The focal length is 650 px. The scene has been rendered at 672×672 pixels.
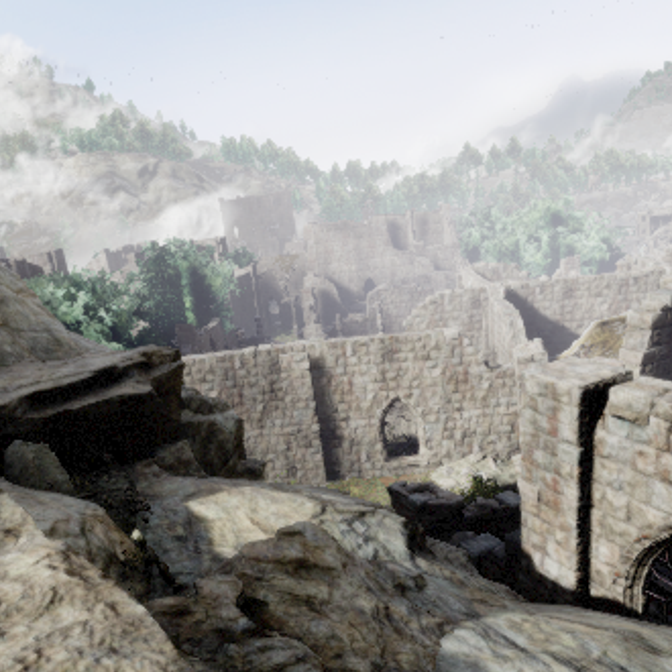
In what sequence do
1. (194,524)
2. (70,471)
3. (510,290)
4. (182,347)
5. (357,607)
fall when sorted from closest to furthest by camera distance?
1. (357,607)
2. (194,524)
3. (70,471)
4. (510,290)
5. (182,347)

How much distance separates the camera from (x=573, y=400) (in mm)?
10595

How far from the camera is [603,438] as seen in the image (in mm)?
10590

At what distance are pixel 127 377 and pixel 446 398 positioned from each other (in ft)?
63.4

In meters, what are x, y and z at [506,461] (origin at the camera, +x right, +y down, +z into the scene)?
(7.40, 5.57, 28.56)

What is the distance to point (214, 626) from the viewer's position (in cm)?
491

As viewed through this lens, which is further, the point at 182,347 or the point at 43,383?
the point at 182,347

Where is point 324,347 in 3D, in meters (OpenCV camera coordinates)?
(-0.53, 0.58, 28.56)

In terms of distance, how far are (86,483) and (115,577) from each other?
2.60m

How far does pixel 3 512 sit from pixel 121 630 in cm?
166

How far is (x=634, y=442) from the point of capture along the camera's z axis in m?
10.1

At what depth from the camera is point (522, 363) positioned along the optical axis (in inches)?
1093

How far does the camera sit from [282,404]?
29222 mm

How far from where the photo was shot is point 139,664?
8.82 feet

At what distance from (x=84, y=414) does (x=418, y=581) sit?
235 inches

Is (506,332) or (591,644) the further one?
(506,332)

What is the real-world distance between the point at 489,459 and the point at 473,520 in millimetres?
11705

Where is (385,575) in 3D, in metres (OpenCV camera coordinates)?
(0.51, 2.48, 6.57)

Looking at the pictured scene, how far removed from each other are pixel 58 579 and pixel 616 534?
32.0 ft

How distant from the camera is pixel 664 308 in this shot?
1897 centimetres

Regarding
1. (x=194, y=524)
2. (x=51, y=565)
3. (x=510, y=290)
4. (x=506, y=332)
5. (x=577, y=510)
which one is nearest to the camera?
(x=51, y=565)

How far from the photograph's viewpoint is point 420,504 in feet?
50.6

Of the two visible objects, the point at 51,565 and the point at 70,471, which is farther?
the point at 70,471
